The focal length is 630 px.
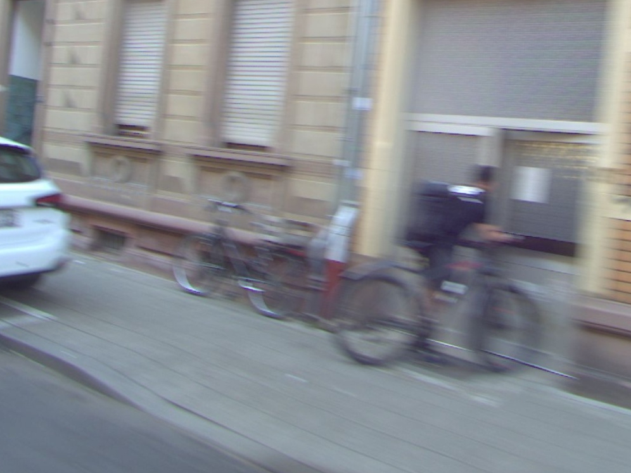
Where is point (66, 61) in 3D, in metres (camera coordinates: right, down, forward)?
(-3.50, -2.43, 9.49)

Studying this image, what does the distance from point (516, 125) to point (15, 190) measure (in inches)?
168

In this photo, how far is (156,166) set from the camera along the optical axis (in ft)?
26.8

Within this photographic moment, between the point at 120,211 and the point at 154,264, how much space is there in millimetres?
884

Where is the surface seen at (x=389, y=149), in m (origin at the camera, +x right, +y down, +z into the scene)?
(0.73, -0.82, 6.03)

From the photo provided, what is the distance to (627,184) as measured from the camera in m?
4.55

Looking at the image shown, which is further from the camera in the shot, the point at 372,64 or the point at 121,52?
the point at 121,52

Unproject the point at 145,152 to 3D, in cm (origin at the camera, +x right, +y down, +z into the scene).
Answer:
(-208, -103, 819)

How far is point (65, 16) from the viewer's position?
9.47 metres

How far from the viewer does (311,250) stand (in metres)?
6.33

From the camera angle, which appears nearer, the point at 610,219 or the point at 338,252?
the point at 610,219

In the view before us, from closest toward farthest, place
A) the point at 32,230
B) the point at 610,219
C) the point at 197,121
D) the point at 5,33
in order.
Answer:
the point at 610,219, the point at 32,230, the point at 197,121, the point at 5,33

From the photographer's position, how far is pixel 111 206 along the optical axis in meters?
8.52

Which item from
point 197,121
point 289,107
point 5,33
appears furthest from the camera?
point 5,33

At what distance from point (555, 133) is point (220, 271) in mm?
3677

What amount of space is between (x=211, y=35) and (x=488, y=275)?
444 cm

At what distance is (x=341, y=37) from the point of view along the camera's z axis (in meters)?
6.32

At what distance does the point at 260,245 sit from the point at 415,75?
7.57 ft

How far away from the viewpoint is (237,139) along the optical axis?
754 centimetres

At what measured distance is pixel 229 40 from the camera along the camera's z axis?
751 centimetres

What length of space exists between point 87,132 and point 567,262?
679 centimetres

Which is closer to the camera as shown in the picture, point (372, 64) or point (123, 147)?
point (372, 64)

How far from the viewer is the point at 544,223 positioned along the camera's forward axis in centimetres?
532
